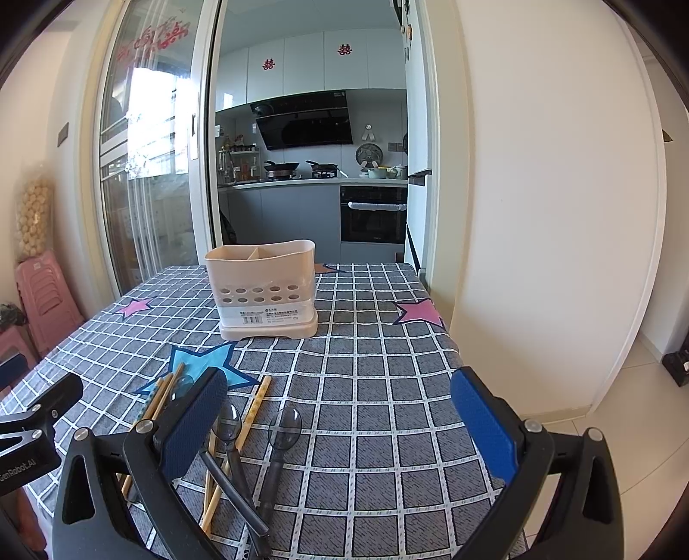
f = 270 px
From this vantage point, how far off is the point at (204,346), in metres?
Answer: 0.364 metres.
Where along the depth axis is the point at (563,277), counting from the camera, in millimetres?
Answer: Estimated at 315 millimetres.
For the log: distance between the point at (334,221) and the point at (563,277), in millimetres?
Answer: Straight line: 1872 millimetres.
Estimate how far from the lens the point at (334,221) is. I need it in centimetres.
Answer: About 205.9 centimetres.
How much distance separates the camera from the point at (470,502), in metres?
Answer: It's about 0.146 metres away.
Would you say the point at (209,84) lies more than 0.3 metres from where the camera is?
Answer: Yes
